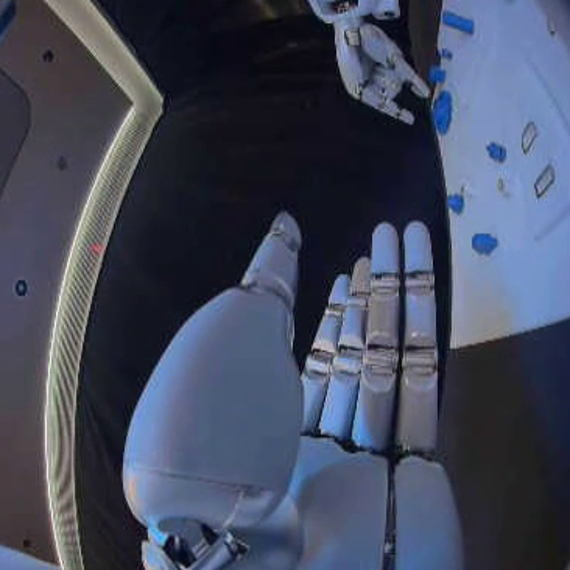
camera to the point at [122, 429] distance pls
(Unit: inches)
27.2 inches

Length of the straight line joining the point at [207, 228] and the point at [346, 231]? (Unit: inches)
20.5 inches

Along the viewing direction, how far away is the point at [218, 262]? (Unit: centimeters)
73.3 centimeters

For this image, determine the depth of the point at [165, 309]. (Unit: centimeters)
76.7 centimeters

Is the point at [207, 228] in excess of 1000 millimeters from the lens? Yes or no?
no

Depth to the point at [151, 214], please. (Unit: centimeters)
100.7 centimeters

